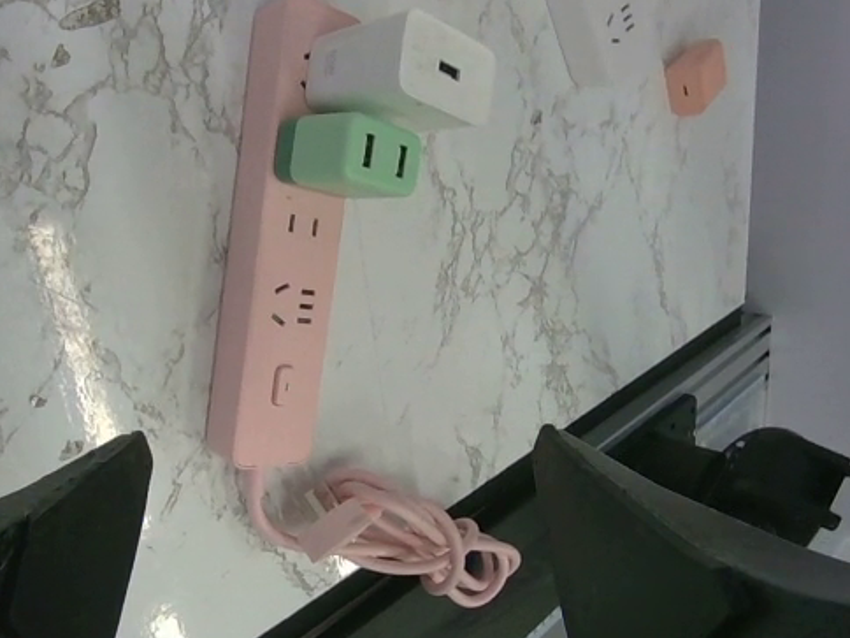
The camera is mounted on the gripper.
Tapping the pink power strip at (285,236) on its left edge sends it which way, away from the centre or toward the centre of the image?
Toward the centre
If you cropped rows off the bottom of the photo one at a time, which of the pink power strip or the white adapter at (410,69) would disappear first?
The pink power strip
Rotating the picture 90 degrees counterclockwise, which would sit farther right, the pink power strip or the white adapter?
The pink power strip
